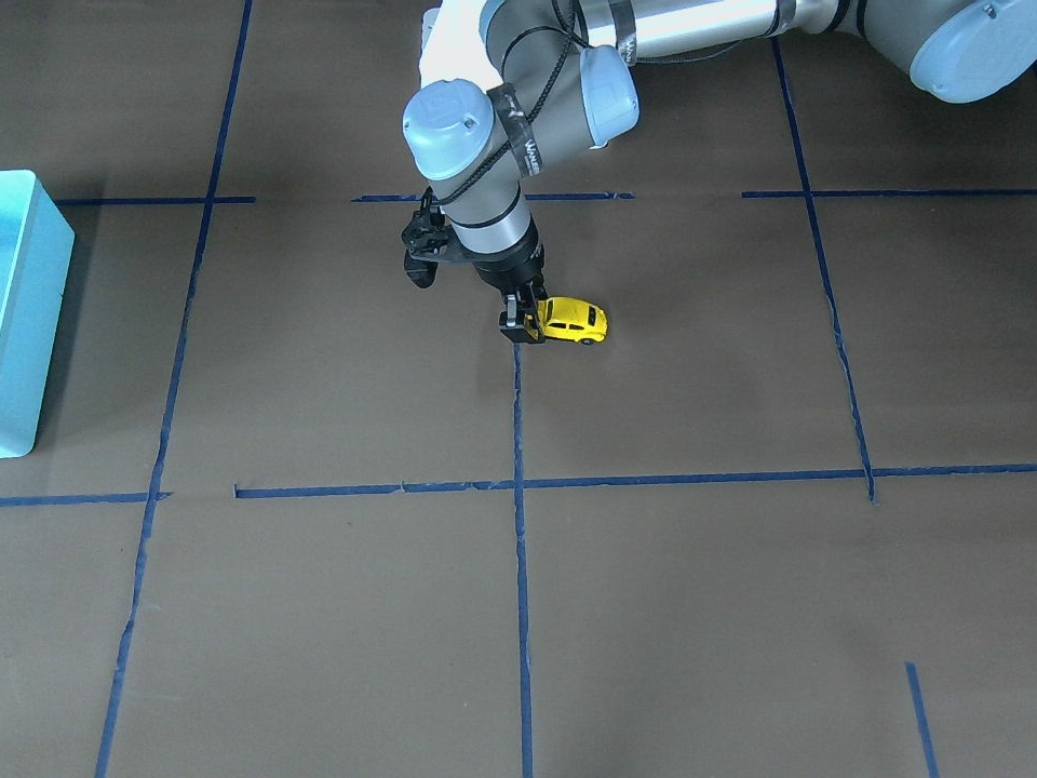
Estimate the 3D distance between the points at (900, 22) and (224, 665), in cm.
90.8
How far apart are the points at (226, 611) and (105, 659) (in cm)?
12.1
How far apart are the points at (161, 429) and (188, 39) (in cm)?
60.7
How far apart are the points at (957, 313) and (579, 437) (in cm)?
51.7
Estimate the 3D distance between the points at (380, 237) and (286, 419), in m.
0.269
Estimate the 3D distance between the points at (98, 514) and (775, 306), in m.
0.815
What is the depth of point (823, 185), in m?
1.023
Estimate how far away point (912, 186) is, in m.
1.029
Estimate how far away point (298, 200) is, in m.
0.976
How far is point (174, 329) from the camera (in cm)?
89.3
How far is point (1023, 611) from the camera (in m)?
0.804
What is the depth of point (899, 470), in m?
0.857
